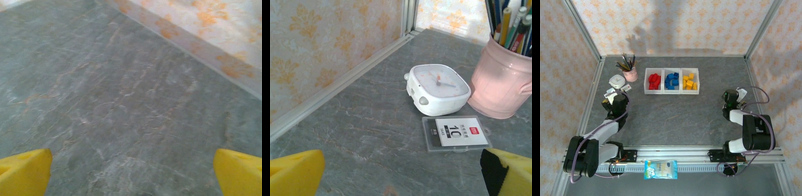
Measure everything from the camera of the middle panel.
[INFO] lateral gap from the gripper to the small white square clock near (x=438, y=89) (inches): 2.4 to the right
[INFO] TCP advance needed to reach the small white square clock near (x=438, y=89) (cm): 16.9
